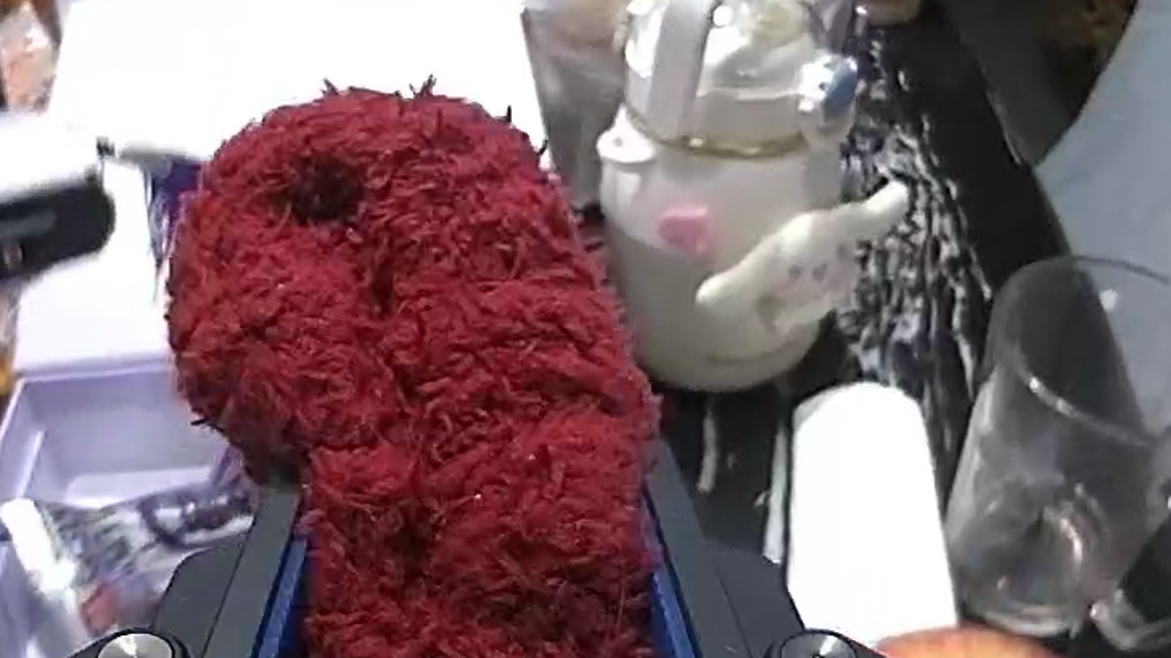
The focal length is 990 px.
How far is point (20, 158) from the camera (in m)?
0.22
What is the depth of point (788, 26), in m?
0.34
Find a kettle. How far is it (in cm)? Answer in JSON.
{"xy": [734, 234], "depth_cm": 34.7}
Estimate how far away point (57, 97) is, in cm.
43.0
